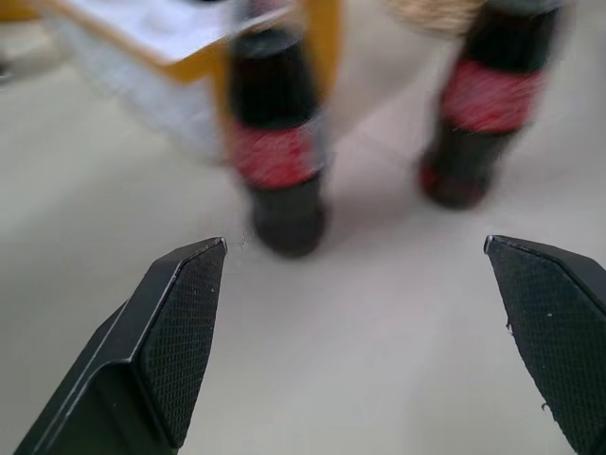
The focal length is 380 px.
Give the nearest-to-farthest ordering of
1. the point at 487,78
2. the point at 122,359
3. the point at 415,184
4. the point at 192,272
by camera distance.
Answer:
the point at 122,359
the point at 192,272
the point at 487,78
the point at 415,184

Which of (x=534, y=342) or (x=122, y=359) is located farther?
(x=534, y=342)

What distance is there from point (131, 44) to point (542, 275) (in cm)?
24.6

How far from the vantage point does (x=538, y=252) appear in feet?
0.266

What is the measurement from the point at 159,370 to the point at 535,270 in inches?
3.07

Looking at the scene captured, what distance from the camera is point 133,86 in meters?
0.285

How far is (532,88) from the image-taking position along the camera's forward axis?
0.648 ft

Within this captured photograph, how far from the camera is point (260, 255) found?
0.896 ft

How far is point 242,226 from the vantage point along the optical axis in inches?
11.34

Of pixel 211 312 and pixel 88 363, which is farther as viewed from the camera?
pixel 211 312

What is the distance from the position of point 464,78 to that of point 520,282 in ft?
0.521

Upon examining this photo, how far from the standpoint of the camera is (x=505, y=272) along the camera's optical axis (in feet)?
0.306

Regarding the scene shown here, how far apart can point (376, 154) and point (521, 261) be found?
0.251m

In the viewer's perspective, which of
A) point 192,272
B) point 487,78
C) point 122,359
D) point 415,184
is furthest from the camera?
point 415,184

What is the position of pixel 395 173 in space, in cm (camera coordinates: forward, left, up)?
(31.4, -8.0, 4.4)

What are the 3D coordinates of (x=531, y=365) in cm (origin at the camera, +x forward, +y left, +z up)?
(8.1, -5.1, -3.0)

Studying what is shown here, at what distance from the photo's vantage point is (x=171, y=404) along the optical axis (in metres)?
0.065

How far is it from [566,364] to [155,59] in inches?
9.16

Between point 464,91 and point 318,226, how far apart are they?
0.397ft

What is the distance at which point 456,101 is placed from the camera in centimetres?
21.7

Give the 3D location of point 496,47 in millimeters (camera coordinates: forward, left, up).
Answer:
(189, -101, 91)

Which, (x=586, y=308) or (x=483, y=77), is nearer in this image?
(x=586, y=308)

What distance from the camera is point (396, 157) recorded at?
0.323m
